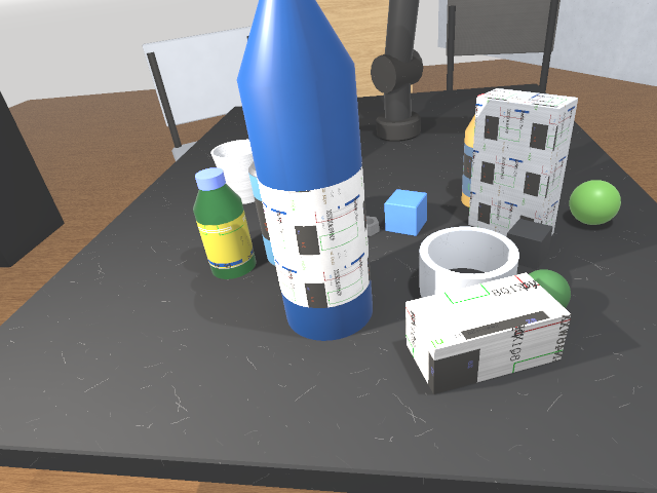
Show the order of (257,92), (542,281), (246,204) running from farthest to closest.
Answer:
(246,204), (542,281), (257,92)

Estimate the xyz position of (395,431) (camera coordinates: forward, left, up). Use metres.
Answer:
(0.335, -0.050, -0.137)

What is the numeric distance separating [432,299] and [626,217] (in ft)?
1.073

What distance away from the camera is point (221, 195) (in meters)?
0.482

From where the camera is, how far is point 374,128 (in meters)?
0.918

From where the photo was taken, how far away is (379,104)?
1063mm

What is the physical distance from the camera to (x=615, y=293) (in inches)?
17.09

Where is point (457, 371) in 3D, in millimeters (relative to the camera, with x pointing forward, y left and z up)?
(350, -100, -97)

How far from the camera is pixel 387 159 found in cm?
77.4

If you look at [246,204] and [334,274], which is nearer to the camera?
[334,274]

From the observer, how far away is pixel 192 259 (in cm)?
57.1

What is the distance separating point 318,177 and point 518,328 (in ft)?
0.620

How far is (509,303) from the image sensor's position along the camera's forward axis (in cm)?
36.4

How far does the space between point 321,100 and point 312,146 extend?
32 millimetres

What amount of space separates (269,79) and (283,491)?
102.4 centimetres

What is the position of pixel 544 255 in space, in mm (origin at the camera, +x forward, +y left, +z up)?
(487, -233, -9)

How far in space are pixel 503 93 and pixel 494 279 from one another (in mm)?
212

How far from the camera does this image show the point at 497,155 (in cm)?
49.5

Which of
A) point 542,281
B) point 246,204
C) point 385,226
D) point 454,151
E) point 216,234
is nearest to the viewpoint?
point 542,281

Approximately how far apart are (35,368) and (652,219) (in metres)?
0.688

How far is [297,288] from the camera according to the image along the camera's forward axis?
39.7 cm

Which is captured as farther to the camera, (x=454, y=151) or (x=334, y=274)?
(x=454, y=151)

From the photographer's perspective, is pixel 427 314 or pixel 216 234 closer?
pixel 427 314
